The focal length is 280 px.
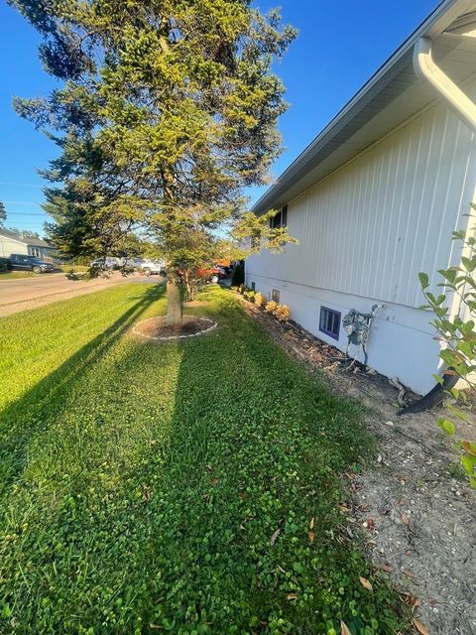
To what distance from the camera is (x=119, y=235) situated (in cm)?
565

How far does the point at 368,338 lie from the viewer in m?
4.66

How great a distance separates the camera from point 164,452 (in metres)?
2.62

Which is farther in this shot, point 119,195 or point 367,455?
point 119,195

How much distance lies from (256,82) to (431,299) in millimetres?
5004

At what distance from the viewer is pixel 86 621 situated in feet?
4.61

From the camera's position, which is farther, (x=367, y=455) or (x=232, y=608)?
(x=367, y=455)

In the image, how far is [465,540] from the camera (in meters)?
1.77

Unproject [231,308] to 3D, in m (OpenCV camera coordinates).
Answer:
(-0.23, -0.33, 9.85)

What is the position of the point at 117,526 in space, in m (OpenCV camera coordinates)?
(-0.82, 1.43, 1.90)

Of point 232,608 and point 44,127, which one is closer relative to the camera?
point 232,608

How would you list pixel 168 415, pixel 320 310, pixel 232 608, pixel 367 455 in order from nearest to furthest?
pixel 232 608, pixel 367 455, pixel 168 415, pixel 320 310

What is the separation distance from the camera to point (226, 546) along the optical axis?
1.78 m

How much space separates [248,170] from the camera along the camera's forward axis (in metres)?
5.57

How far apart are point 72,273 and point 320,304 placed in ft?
18.6

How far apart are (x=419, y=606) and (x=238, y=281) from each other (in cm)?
1583

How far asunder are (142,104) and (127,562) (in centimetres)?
633

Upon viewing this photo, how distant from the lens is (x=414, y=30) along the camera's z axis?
2.36 m

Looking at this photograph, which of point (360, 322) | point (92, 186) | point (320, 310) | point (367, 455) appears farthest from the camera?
point (320, 310)

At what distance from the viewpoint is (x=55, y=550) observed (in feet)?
5.69

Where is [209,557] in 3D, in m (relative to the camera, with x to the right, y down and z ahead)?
(-0.17, 1.47, 1.70)

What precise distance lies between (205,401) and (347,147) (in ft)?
14.8

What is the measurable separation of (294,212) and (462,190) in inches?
211
